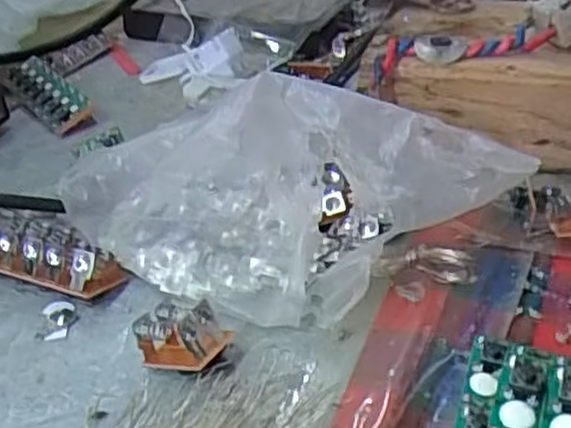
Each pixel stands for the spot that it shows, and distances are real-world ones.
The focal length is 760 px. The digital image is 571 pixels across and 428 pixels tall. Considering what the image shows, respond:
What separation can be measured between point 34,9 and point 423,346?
286 mm

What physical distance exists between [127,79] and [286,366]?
0.21 metres

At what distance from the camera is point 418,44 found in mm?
289

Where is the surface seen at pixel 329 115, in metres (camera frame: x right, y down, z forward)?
(0.013, -0.029, 0.228)

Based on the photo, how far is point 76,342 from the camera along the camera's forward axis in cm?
22.7

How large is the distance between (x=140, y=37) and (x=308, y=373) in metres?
0.27

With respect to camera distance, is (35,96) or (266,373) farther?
(35,96)

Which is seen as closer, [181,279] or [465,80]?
[181,279]

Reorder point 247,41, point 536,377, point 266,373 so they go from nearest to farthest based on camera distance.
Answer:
point 536,377
point 266,373
point 247,41

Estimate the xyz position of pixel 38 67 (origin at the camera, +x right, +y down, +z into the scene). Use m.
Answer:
(-0.121, -0.072, 0.370)

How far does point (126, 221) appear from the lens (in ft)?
0.85

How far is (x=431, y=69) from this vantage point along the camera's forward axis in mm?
282

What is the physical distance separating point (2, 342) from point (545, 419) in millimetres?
156

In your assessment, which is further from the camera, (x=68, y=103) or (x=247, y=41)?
(x=247, y=41)

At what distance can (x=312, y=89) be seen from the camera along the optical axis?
0.754ft

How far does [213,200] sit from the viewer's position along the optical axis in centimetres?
26.8

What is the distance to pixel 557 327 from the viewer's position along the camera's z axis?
0.22m

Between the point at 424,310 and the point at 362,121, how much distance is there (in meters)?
0.06

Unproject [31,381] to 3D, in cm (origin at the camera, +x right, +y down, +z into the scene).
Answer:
(-7.2, 4.7, 21.4)

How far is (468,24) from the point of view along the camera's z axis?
31.5 cm

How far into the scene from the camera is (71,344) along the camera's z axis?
0.23m

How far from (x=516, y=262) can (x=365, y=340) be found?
60 millimetres

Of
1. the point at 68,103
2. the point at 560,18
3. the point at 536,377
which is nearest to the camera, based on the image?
the point at 536,377
